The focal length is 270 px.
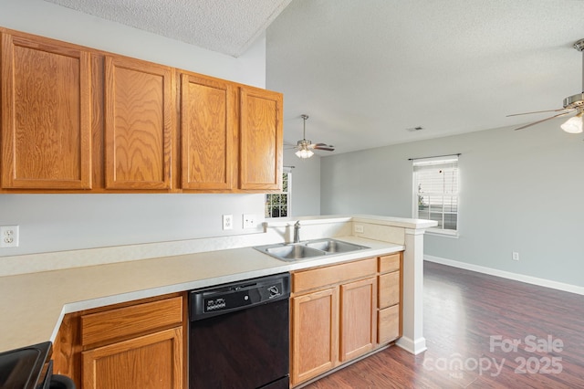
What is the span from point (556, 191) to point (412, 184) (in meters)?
2.15

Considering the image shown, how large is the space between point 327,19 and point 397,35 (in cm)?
67

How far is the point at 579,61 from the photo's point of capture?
2.60 m

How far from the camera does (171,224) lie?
6.45 ft

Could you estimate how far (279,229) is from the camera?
2373 mm

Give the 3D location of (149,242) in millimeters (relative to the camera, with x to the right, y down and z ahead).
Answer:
(-997, 334, 1870)

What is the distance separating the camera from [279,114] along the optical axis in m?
2.10

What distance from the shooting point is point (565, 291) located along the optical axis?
3.72m

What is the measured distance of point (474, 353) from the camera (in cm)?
230

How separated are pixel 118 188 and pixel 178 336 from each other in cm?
88

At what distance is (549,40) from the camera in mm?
2330

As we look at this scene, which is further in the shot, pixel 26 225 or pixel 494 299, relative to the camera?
pixel 494 299

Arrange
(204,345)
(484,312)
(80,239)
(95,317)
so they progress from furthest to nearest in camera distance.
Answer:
1. (484,312)
2. (80,239)
3. (204,345)
4. (95,317)

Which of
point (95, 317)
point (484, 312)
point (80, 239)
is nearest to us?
point (95, 317)

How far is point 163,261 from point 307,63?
8.41 ft

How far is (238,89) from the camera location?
191 cm

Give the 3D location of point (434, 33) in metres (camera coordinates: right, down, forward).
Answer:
(1.27, -1.43, 2.38)

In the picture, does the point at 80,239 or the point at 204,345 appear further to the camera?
the point at 80,239

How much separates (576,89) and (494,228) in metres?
2.24

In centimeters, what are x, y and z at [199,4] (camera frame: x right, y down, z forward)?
(-54, -110, 155)

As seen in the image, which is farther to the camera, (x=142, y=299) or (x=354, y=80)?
(x=354, y=80)

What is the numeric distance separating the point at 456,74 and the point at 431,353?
2894 millimetres

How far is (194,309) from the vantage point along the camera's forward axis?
54.3 inches
